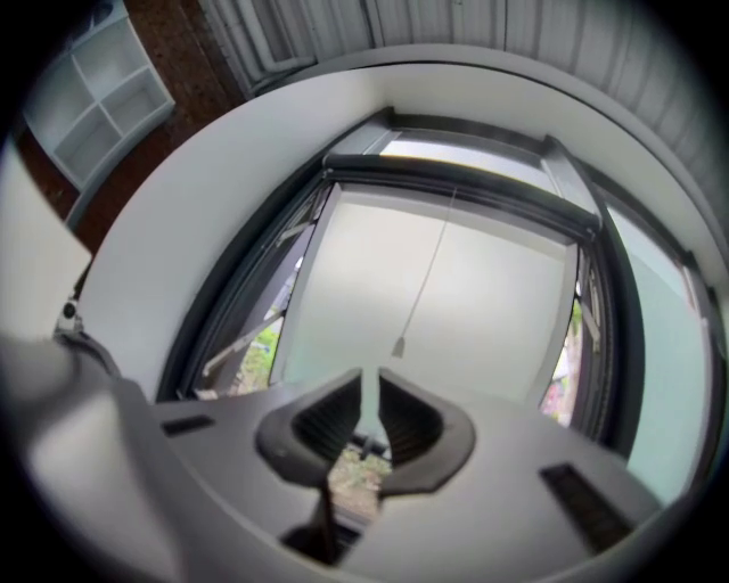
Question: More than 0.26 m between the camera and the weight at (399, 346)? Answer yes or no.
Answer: Yes

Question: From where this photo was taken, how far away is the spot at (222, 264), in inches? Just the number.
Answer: 13.6

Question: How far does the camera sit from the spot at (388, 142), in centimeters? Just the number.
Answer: 80.7

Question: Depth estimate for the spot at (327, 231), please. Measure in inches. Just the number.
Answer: 22.6

